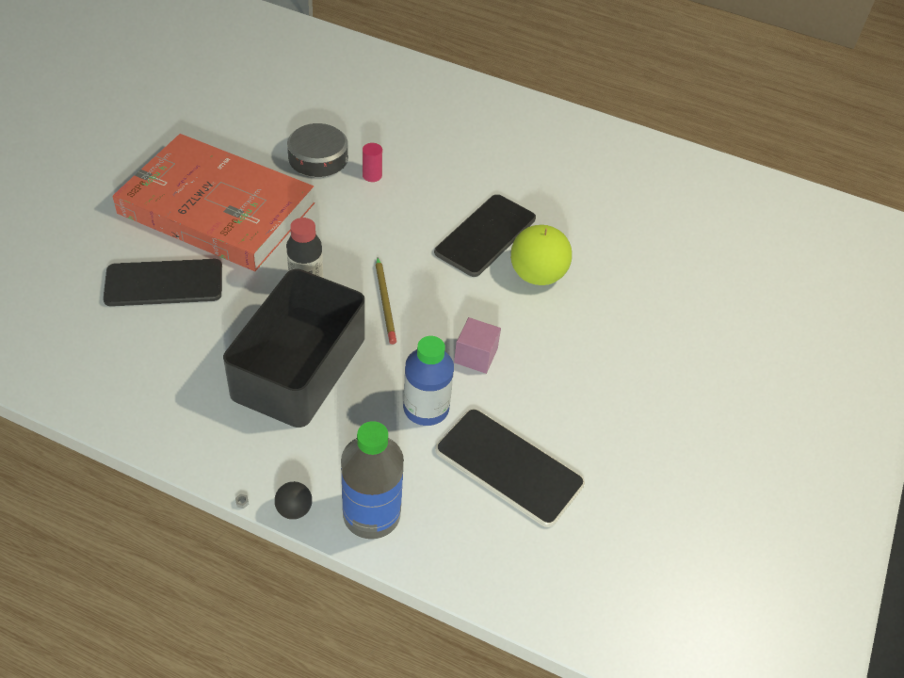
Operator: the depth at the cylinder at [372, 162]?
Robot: 1.39m
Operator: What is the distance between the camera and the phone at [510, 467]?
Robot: 1.12m
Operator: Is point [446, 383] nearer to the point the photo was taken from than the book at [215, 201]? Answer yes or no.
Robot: yes
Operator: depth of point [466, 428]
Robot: 1.15m
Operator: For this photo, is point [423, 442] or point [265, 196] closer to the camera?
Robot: point [423, 442]
